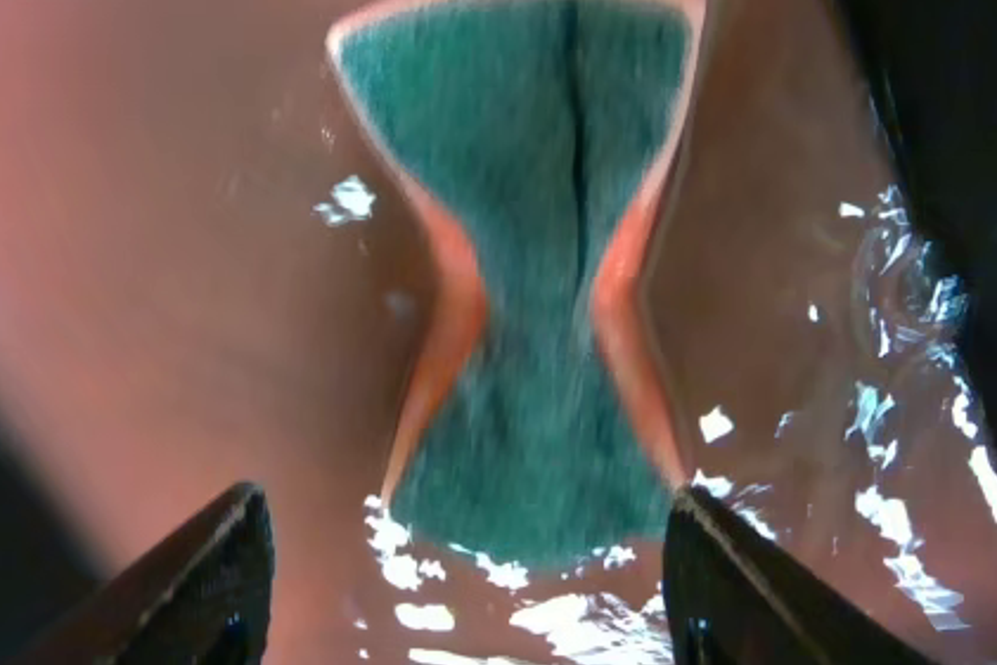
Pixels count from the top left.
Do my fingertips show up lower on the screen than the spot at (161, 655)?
no
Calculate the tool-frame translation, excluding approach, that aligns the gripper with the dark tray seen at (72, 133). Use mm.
69 mm left, 33 mm up
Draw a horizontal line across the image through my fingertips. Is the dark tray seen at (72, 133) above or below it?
above
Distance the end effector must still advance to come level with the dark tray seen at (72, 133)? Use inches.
2.3 in
